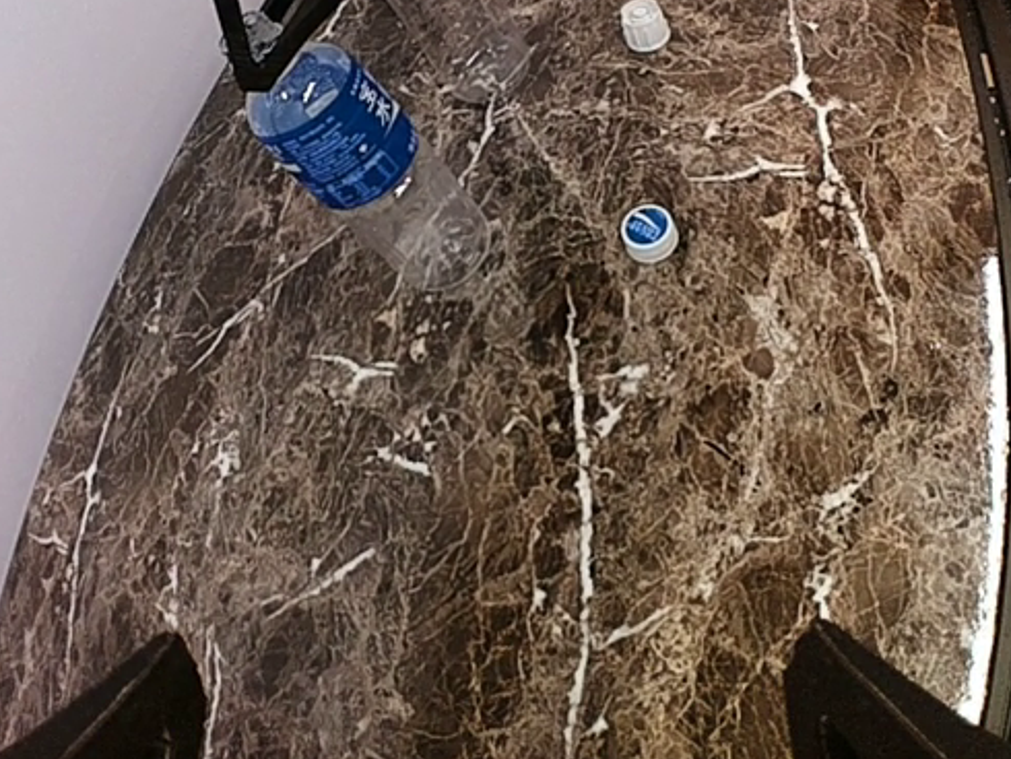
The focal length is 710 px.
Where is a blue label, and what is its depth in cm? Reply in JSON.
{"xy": [353, 153], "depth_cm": 33.7}
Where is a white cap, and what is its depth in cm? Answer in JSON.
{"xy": [646, 29], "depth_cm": 45.6}
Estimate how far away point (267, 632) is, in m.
0.378
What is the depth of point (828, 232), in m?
0.348
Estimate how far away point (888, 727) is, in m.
0.063
